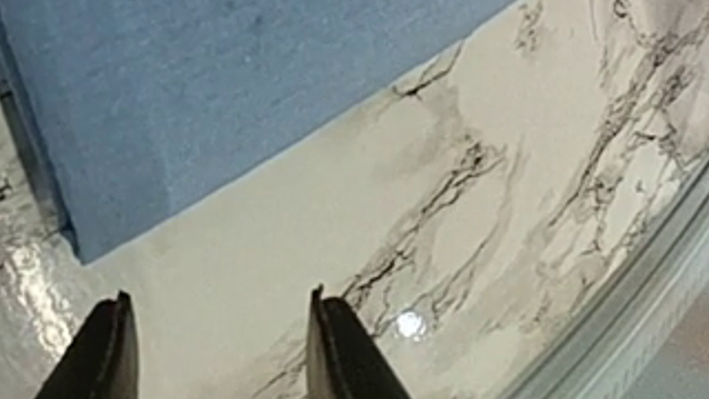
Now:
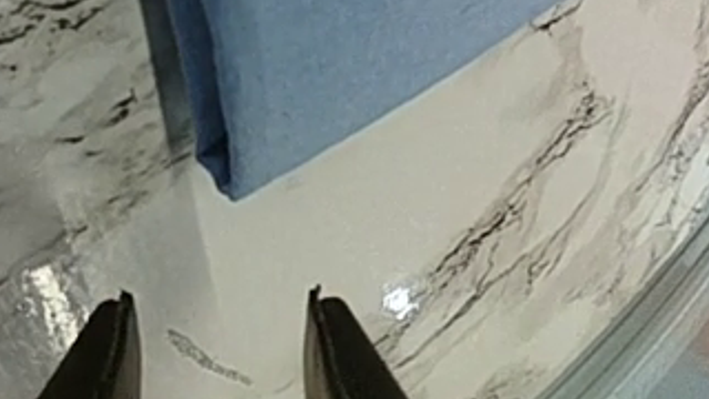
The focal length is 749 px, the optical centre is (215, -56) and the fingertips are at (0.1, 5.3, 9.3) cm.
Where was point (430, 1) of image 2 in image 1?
[238, 99]
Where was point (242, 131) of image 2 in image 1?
[78, 212]
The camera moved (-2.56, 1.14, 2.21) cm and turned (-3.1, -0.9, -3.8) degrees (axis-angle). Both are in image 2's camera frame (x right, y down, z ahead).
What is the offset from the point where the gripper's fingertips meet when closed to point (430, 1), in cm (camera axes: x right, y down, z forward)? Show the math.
Match in image 1: (238, 99)
Lens distortion: small
Corrected for the turn = (238, 99) rotated by (3.1, 0.9, 3.8) degrees = (241, 59)
Disparity in x = 241 - 430 = -189 px
Pixels from centre = 241 - 215 = 26 px
Depth = (focal length * move right - pixels from centre * move ahead) / disparity = (749 * (-2.56) - 26 * 2.21) / (-189) = (-1917.44 - 57.46) / (-189) = -1974.9 / (-189) = 10.4 cm
Right of the camera = (x - centre x) * depth / focal length = (430 - 215) * 10.4 / 749 = 3.0 cm
Down from the camera = (y - centre y) * depth / focal length = (1 - (-56)) * 10.4 / 749 = 0.8 cm
Offset = (right, down, depth) - fingertips = (3.0, 0.8, 10.4) - (0.1, 5.3, 9.3) = (2.9, -4.5, 1.1) cm
Would the fingertips close on that exact spot? no
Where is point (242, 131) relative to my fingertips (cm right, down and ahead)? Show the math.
Match in image 1: (78, 212)
Lens distortion: large, but it mostly cancels out here
Corrected for the turn = (78, 212) rotated by (3.1, 0.9, 3.8) degrees = (77, 157)
Disparity in x = 77 - 242 = -165 px
Pixels from centre = 77 - 215 = -138 px
Depth = (focal length * move right - pixels from centre * move ahead) / disparity = (749 * (-2.56) - (-138) * 2.21) / (-165) = (-1917.44 - (-304.98)) / (-165) = -1612.46 / (-165) = 9.8 cm
Right of the camera = (x - centre x) * depth / focal length = (242 - 215) * 9.8 / 749 = 0.4 cm
Down from the camera = (y - centre y) * depth / focal length = (131 - (-56)) * 9.8 / 749 = 2.4 cm
Offset = (right, down, depth) - fingertips = (0.4, 2.4, 9.8) - (0.1, 5.3, 9.3) = (0.3, -2.9, 0.5) cm
Would the fingertips close on that exact spot? no
